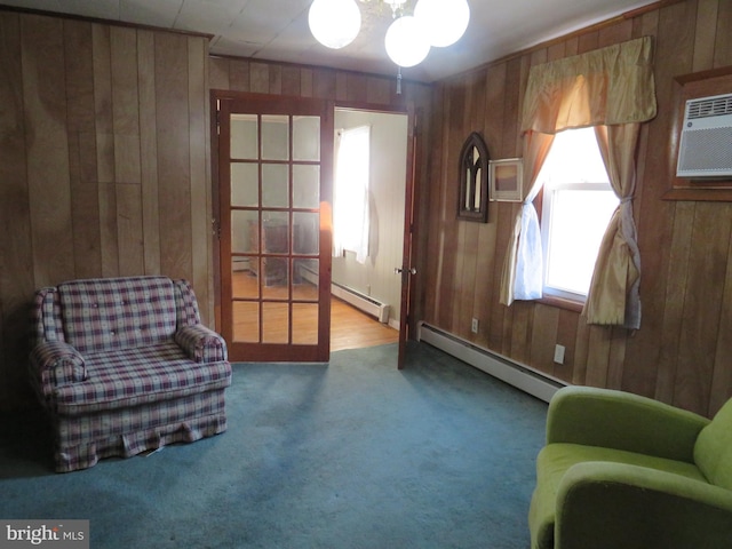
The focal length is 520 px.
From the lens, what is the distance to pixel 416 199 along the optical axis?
473 cm

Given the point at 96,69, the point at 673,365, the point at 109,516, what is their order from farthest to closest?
the point at 96,69
the point at 673,365
the point at 109,516

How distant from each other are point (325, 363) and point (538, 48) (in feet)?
9.23

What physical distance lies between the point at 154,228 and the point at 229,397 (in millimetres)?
1288

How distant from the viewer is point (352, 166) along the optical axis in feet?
20.1

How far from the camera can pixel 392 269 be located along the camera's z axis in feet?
17.9

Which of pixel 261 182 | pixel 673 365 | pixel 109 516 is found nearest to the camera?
pixel 109 516

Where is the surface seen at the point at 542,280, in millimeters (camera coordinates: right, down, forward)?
(1224, 44, 3594)

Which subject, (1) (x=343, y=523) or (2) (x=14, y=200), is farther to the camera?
(2) (x=14, y=200)

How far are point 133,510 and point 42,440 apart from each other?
0.99 metres

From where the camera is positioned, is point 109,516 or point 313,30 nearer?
point 313,30

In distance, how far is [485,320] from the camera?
4.12 m

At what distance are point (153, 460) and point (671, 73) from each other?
3.37m

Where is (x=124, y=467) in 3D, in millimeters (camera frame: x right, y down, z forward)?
(-1225, 976, 2627)

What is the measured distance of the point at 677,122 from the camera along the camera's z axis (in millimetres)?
2658

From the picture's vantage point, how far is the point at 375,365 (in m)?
4.26

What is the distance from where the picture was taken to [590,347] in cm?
322

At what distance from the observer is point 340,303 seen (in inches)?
251

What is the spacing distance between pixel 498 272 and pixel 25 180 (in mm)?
3263

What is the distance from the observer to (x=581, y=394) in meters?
2.09

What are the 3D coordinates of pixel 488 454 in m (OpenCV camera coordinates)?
(0.68, 0.99, 2.86)

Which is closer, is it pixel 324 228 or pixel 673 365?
pixel 673 365

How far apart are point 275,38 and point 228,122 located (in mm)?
756
